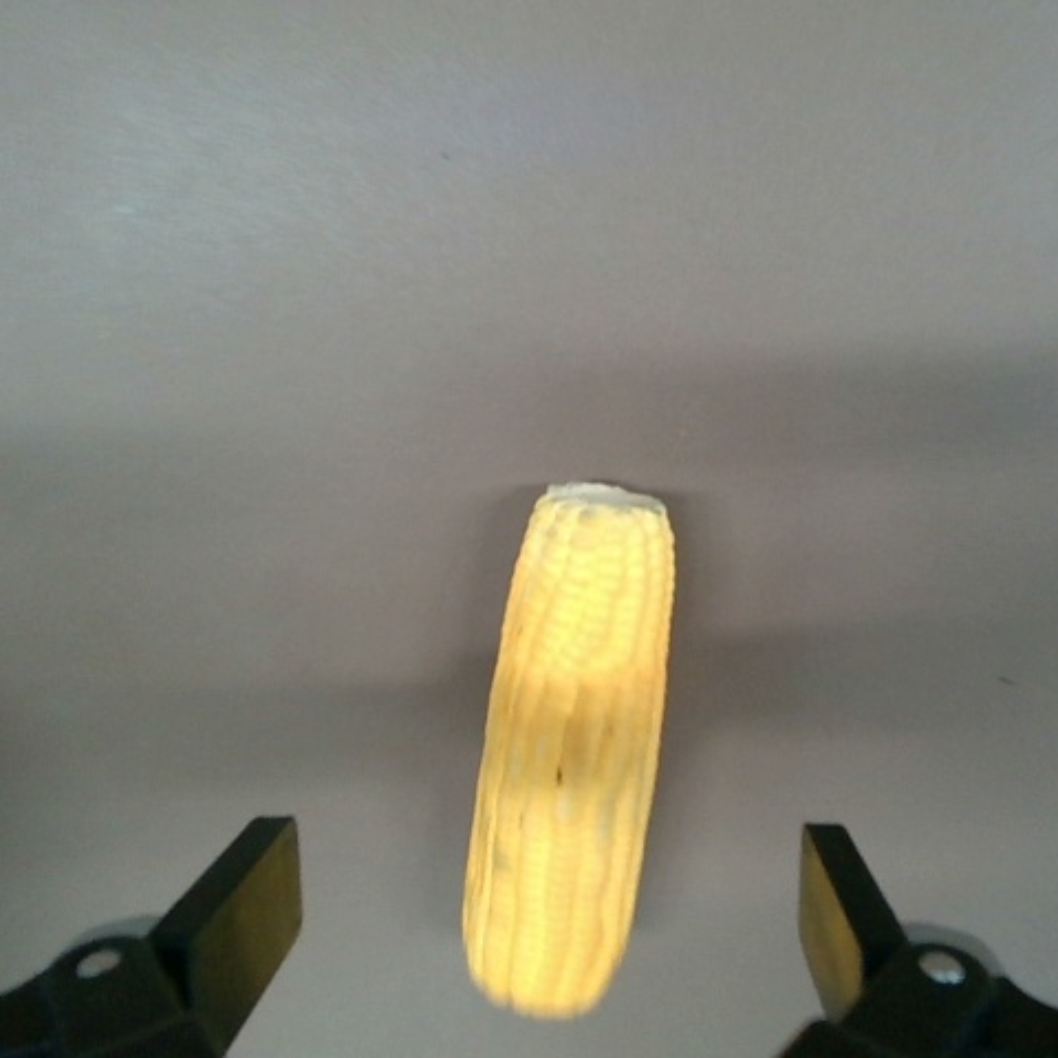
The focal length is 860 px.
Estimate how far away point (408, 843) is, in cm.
27.3
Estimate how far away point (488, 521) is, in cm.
24.3
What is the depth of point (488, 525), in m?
0.24
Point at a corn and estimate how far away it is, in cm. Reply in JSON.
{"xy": [567, 781], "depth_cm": 21.6}
